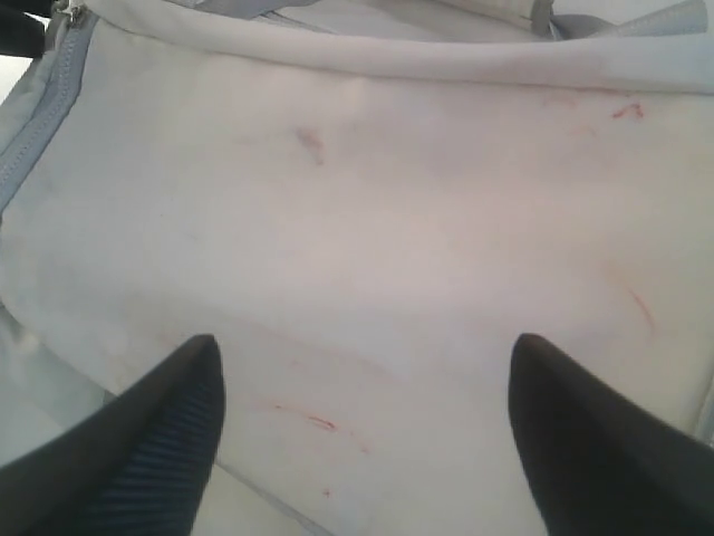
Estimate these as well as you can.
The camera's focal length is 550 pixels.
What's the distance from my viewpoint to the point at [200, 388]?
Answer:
Approximately 4.1in.
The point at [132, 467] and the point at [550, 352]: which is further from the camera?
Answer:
the point at [550, 352]
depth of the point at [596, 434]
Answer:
I'd say 3.2in.
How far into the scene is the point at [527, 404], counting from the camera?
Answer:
I'd say 4.3in.
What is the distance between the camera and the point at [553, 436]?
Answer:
3.8in.
